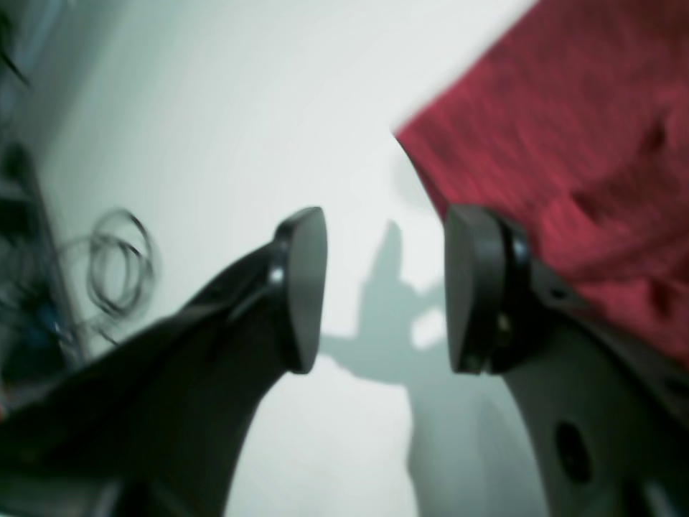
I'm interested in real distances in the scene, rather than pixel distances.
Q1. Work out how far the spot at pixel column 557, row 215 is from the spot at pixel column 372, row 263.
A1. 10.0 cm.

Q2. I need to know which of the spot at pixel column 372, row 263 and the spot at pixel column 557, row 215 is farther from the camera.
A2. The spot at pixel column 372, row 263.

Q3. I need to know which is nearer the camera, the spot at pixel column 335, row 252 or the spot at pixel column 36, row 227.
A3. The spot at pixel column 335, row 252.

